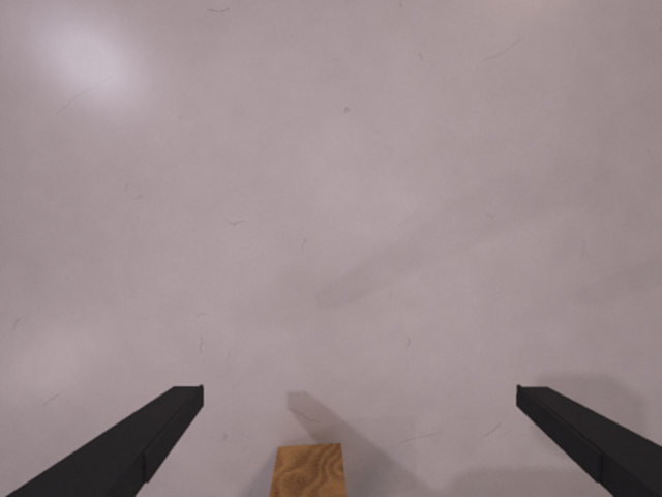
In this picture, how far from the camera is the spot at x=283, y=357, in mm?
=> 171 mm
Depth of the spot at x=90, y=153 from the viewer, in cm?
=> 16.3 cm
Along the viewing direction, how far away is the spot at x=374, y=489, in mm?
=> 177 mm
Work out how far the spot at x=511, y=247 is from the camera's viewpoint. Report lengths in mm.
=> 172 mm
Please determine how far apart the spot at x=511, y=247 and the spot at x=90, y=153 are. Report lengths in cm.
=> 20.1 cm
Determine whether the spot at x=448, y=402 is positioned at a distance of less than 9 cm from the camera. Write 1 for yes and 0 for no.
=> 0
